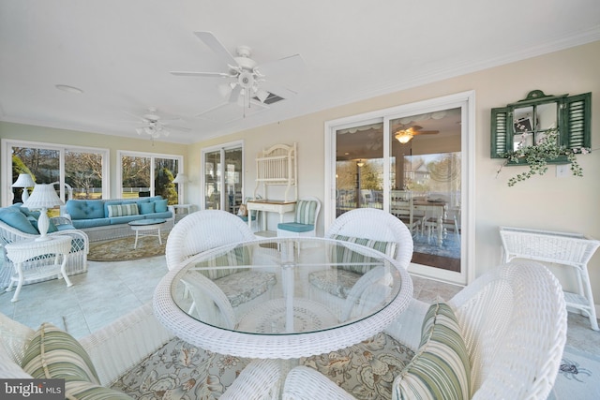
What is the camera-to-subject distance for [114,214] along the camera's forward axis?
5098mm

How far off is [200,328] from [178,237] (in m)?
0.92

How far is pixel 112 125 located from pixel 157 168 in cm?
161

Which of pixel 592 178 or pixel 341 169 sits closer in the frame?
pixel 592 178

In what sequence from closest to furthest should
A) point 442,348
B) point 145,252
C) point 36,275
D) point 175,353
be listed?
1. point 442,348
2. point 175,353
3. point 36,275
4. point 145,252

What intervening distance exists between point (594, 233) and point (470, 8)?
86.0 inches

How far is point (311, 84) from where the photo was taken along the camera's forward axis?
10.4ft

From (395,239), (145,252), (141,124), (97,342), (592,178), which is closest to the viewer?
(97,342)

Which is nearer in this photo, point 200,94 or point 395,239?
point 395,239

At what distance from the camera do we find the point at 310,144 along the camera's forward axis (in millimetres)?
3973

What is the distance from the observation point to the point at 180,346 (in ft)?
3.70

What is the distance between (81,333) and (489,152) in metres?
4.01

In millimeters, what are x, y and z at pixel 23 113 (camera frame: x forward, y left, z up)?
(4340, 5134, 1604)

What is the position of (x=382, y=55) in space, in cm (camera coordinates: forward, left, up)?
(244, -86, 151)

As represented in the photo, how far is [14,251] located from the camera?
236cm

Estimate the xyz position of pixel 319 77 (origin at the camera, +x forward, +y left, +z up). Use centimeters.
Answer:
(294, -24, 155)

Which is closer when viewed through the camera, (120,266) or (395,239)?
(395,239)

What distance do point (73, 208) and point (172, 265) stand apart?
16.5 ft

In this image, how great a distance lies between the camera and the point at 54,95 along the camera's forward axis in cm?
349

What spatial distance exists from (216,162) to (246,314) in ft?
18.5

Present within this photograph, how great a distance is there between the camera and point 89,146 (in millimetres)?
5414

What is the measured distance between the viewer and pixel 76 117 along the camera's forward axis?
15.2 feet

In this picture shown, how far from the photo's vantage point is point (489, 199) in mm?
2465
